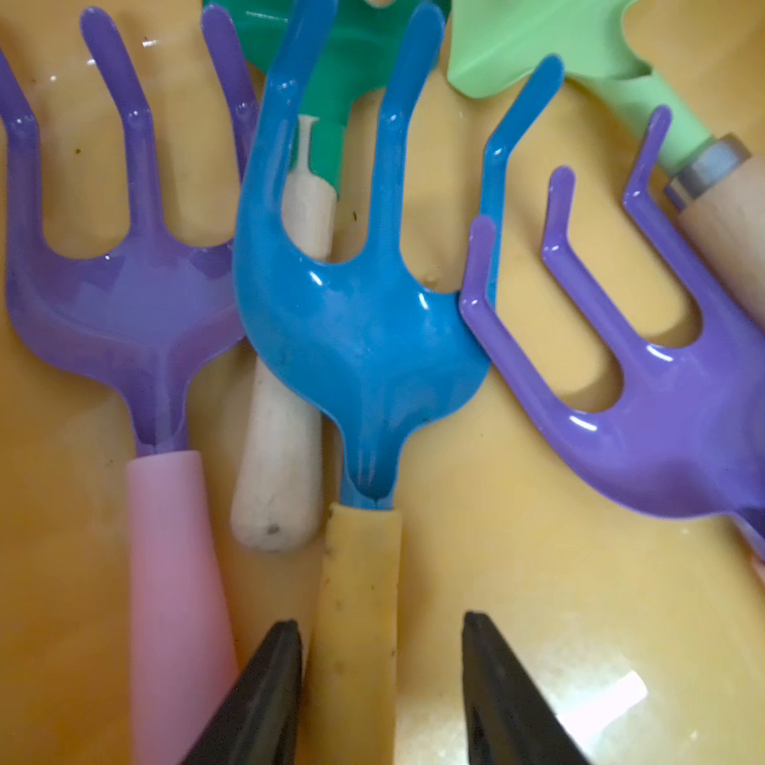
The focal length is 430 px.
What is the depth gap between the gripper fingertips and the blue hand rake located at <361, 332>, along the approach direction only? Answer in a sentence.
The axial distance from the jaws to the blue hand rake located at <361, 332> is 3.9 cm.
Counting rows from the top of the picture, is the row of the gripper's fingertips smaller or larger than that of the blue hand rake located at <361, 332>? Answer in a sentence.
The row number is larger for the gripper's fingertips.
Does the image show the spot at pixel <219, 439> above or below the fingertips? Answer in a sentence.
The spot at pixel <219, 439> appears above the fingertips in the image.
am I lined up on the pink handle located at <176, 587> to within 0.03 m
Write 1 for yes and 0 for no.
0
